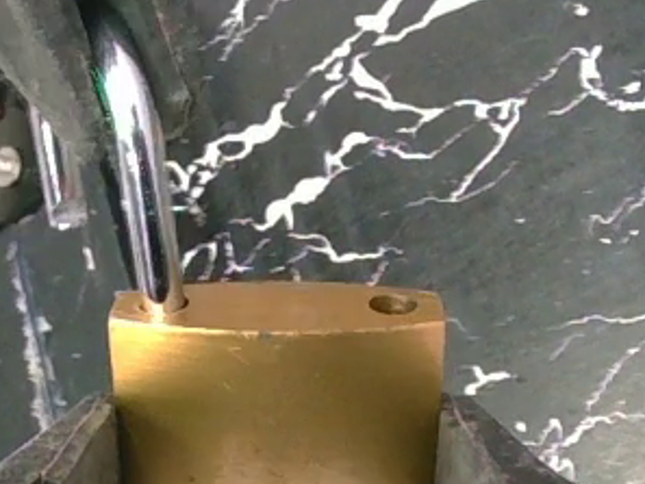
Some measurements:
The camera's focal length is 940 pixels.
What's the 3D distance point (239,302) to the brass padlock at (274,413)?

It comes to 17 millimeters.

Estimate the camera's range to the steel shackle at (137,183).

128 millimeters or so.

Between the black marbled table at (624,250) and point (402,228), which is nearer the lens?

I'd say the black marbled table at (624,250).

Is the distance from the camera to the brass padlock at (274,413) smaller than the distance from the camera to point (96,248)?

yes

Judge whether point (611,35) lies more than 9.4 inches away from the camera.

yes

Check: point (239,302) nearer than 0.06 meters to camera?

no

